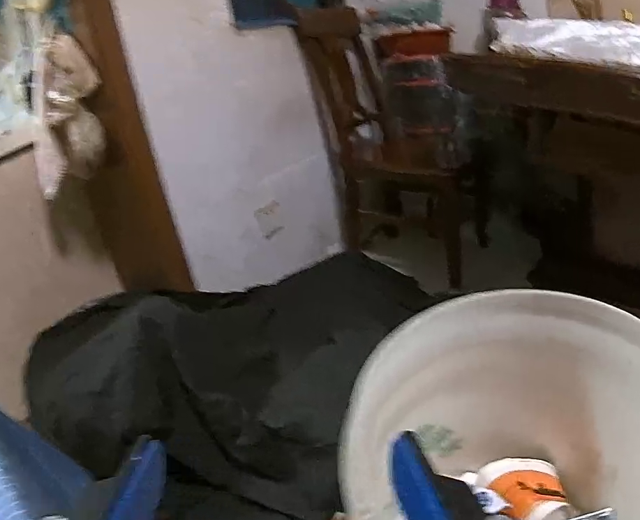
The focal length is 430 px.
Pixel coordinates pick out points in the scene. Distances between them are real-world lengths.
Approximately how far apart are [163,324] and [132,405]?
0.169m

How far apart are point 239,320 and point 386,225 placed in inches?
39.30

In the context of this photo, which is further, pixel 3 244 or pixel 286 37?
pixel 286 37

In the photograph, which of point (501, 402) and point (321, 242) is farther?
point (321, 242)

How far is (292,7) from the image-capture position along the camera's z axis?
1211 mm

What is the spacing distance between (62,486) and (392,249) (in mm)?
1414

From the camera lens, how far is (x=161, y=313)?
80.3 cm

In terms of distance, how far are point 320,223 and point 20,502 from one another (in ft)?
4.234

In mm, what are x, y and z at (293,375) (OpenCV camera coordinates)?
(-52, 234, 845)

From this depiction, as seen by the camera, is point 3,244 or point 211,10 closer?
point 3,244

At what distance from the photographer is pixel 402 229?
1788 millimetres

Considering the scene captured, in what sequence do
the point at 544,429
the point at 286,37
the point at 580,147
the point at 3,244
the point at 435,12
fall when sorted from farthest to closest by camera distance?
the point at 435,12, the point at 286,37, the point at 3,244, the point at 580,147, the point at 544,429

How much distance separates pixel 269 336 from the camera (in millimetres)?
994

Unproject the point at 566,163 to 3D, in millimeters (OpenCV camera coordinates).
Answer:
(453, -191, 684)

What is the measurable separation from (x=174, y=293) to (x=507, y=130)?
49.64 inches

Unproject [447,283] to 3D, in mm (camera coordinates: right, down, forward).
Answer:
(421, 67, 1379)

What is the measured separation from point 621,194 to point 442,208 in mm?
550

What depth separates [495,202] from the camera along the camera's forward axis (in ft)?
5.096

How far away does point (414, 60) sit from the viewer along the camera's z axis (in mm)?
1481

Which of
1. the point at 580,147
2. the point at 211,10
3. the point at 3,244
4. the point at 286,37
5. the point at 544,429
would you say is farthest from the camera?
the point at 286,37

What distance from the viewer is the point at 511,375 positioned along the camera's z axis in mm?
327

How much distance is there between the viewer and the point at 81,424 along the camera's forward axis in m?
0.675

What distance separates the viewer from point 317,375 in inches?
32.05
